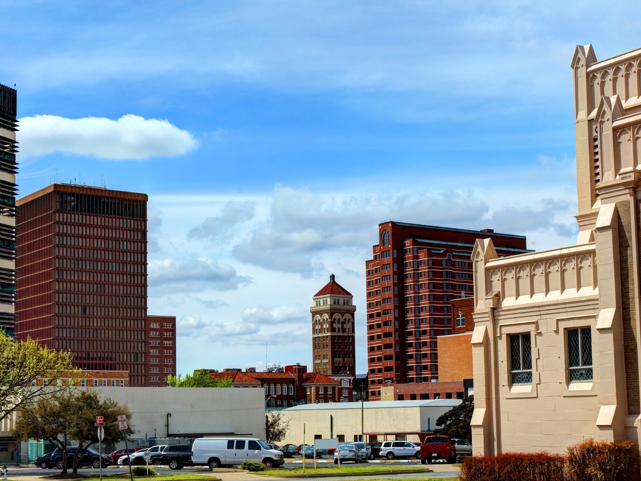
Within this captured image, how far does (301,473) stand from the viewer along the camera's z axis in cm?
5061

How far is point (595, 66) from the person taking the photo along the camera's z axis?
3678 cm

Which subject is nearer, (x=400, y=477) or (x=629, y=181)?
(x=629, y=181)

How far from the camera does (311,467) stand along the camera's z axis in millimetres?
59965

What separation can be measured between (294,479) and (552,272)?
1834 centimetres

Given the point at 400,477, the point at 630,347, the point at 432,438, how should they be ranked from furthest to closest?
1. the point at 432,438
2. the point at 400,477
3. the point at 630,347

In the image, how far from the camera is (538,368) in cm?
3370

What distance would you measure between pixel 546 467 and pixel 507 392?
4.28 metres

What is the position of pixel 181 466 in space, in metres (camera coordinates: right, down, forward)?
(-8.81, 14.27, 62.03)

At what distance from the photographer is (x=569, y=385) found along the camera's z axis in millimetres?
32525

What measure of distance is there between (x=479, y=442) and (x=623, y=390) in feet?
21.5

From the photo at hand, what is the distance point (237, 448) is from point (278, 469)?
13.3 ft

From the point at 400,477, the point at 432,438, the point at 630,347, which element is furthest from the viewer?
the point at 432,438

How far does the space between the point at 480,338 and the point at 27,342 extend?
4199cm

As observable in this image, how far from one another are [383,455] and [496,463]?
47692 mm

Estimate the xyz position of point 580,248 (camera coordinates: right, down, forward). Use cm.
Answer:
(849, 28, 3276)

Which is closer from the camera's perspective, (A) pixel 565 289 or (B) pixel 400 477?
(A) pixel 565 289

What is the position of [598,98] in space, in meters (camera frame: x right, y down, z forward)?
(10.15, -5.19, 36.73)

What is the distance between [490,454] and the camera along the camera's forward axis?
35068mm

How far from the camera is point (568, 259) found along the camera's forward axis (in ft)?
110

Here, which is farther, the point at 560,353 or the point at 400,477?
the point at 400,477

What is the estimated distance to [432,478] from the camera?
42.5 m

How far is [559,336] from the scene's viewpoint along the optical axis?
33.0 meters
